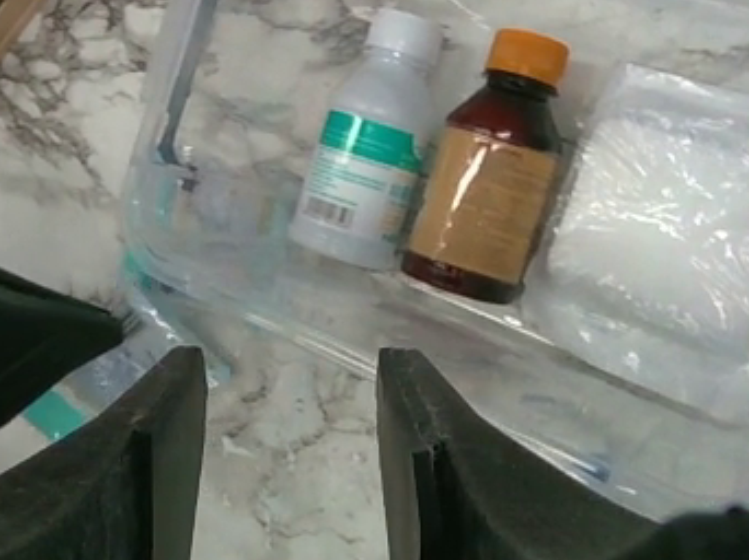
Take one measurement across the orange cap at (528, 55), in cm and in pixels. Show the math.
Physical span: about 2.8 cm
Edges: (491, 44), (564, 66)
Span in the image = sqrt((564 - 491)^2 + (66 - 44)^2) = 76 px
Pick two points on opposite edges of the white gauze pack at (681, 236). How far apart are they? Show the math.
Physical span: about 11.3 cm
Edges: (635, 384), (728, 90)
Span in the image = sqrt((728 - 635)^2 + (384 - 90)^2) = 308 px
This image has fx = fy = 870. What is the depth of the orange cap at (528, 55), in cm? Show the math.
Depth = focal length * physical span / span in the image = 870 * 2.8 / 76 = 32.1 cm
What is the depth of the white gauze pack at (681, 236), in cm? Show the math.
Depth = focal length * physical span / span in the image = 870 * 11.3 / 308 = 31.9 cm
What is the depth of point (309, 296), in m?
0.391
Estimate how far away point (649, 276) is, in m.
0.311
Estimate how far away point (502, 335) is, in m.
0.349
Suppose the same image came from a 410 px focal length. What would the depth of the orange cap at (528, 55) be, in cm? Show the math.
Depth = focal length * physical span / span in the image = 410 * 2.8 / 76 = 15.1 cm
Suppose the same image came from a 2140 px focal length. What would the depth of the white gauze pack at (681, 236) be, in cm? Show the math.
Depth = focal length * physical span / span in the image = 2140 * 11.3 / 308 = 78.5 cm
